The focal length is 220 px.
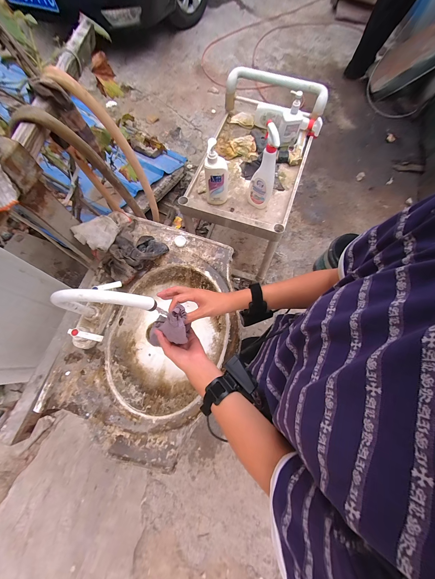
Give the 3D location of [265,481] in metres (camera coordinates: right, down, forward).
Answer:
(0.066, 0.264, 0.301)

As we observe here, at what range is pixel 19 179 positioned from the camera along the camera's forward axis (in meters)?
0.34

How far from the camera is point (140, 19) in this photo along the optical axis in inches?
65.86

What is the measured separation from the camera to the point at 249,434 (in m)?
0.34

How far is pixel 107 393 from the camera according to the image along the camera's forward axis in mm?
526

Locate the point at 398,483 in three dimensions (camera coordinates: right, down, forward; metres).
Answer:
(0.118, 0.127, 0.143)

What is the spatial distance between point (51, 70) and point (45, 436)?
1545mm

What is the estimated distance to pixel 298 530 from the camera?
22.2 centimetres

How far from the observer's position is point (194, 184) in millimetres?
943

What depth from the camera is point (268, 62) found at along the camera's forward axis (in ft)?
6.27

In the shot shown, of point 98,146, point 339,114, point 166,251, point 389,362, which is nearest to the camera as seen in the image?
point 389,362

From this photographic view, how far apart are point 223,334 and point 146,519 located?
3.861 ft

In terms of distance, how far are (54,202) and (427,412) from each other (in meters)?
0.63

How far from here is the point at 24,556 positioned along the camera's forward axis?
0.98m

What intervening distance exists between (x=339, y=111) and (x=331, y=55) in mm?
394

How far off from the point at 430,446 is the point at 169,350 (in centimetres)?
38.3

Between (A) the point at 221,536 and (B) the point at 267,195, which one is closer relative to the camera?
(B) the point at 267,195

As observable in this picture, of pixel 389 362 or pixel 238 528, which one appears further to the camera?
pixel 238 528

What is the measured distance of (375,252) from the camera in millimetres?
263

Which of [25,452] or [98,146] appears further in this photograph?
[25,452]

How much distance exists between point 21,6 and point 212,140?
2253mm

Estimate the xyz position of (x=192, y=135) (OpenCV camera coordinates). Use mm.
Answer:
(-195, -1229, 1743)

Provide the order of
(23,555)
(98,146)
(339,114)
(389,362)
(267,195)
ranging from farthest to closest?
(339,114) → (23,555) → (267,195) → (98,146) → (389,362)
